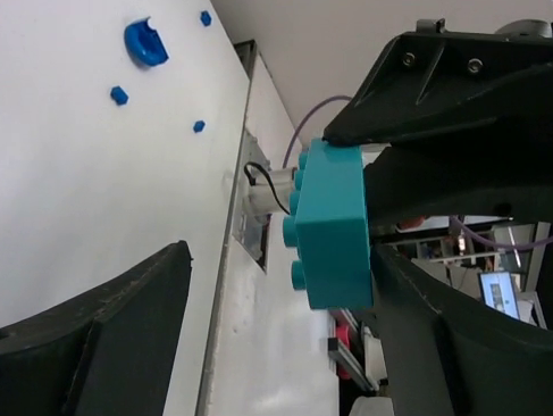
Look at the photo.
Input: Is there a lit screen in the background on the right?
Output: Yes, a lit screen is visible in the background on the right.
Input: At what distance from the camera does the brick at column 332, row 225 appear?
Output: 122 millimeters
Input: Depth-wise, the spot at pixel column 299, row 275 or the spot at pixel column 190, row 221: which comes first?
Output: the spot at pixel column 299, row 275
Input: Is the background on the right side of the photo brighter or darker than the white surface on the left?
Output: The background on the right is darker overall than the white surface.
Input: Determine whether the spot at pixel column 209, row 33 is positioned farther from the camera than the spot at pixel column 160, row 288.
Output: yes
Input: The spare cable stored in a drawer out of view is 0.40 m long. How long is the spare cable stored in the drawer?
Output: 0.40 m
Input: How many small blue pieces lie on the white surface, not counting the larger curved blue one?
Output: Three
